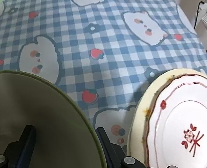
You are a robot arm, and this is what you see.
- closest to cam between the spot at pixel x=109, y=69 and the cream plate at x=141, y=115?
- The cream plate at x=141, y=115 is nearer.
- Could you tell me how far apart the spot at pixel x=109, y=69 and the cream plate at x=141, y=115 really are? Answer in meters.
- I'd say 0.100 meters.
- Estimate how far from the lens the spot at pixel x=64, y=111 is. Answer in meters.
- Looks like 0.081 meters.
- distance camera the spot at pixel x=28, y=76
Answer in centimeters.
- It's about 8.2 centimeters away.
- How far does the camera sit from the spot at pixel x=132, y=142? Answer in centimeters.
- About 17.0 centimeters from the camera.
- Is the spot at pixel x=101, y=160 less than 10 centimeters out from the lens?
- Yes.
